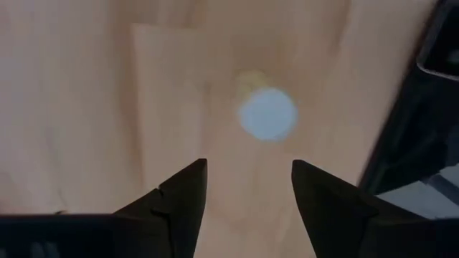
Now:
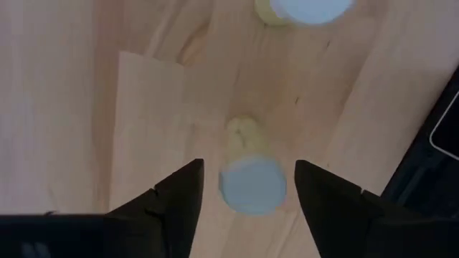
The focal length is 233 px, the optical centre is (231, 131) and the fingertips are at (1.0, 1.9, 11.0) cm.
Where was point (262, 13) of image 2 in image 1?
out of view
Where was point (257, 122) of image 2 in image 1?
[262, 73]
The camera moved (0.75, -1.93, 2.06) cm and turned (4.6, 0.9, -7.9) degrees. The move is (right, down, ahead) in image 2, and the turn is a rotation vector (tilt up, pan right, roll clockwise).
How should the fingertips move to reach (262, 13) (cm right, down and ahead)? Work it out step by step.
In image 1: out of view, so can't triangulate
Depth by eye ≈ 12.5 cm
Right of the camera = (x − centre x) × depth / focal length = (262 − 231) × 12.5 / 233 = 1.7 cm
Down from the camera = (y − centre y) × depth / focal length = (13 − 131) × 12.5 / 233 = -6.3 cm
Offset = (right, down, depth) − fingertips = (1.7, -6.3, 12.5) − (1.0, 1.9, 11.0) = (0.7, -8.2, 1.5) cm
Between the fingers? no
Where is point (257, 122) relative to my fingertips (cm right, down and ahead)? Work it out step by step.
In image 1: (262, 73)
Lens distortion: small
Corrected for the turn = (262, 73) rotated by (-4.6, -0.9, 7.9) degrees = (264, 97)
Parallax in y = 97 − 122 = -25 px
Pixels from centre = 97 − 131 = -34 px
Depth = (focal length × move down − pixels from centre × move ahead) / parallax = (233 × (-1.93) − (-34) × 2.06) / (-25) = (-449.69 − (-70.04)) / (-25) = -379.65 / (-25) = 15.2 cm
Right of the camera = (x − centre x) × depth / focal length = (257 − 231) × 15.2 / 233 = 1.7 cm
Down from the camera = (y − centre y) × depth / focal length = (122 − 131) × 15.2 / 233 = -0.6 cm
Offset = (right, down, depth) − fingertips = (1.7, -0.6, 15.2) − (1.0, 1.9, 11.0) = (0.7, -2.5, 4.2) cm
Between the fingers? no
